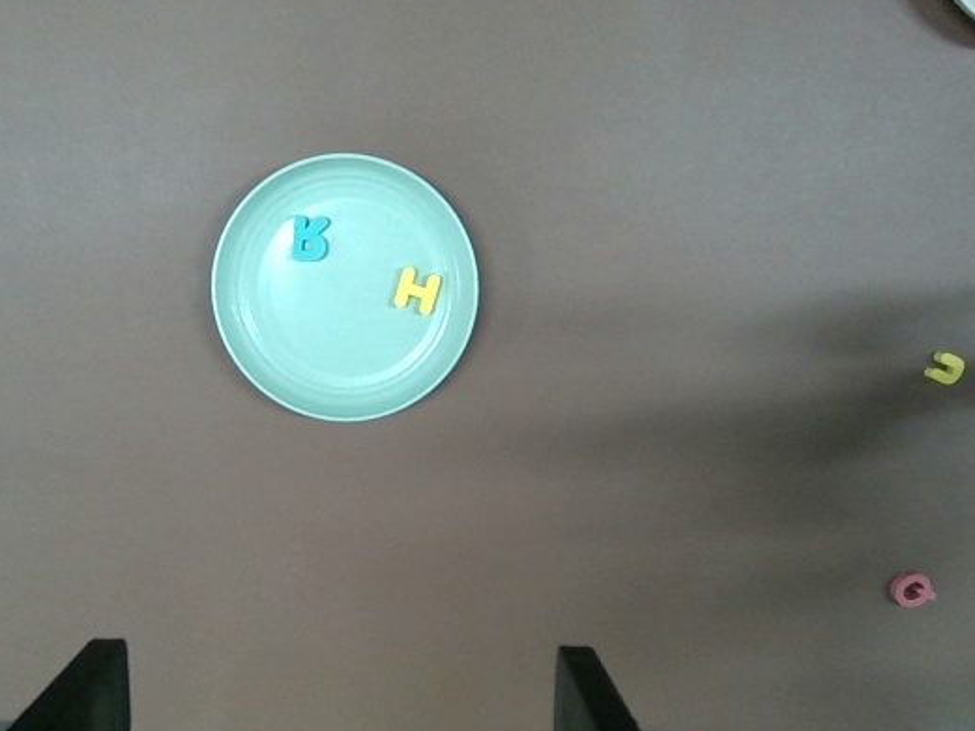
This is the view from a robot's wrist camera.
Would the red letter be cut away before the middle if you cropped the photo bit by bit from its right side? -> yes
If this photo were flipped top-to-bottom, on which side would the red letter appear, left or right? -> right
